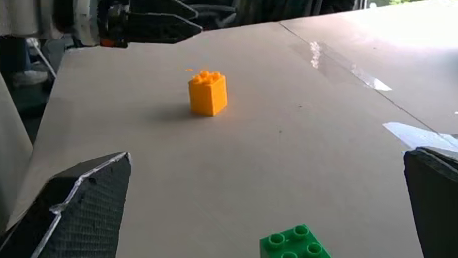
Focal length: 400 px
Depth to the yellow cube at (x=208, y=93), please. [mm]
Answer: About 432 millimeters
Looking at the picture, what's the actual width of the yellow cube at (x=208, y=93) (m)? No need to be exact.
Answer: About 0.04 meters
